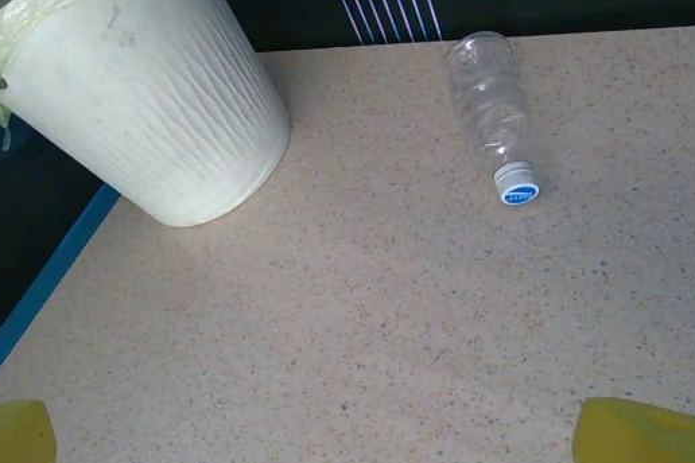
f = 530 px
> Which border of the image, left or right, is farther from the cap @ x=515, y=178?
left
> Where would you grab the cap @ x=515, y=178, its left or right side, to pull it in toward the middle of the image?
left
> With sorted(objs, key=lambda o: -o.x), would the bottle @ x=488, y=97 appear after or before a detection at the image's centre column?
before
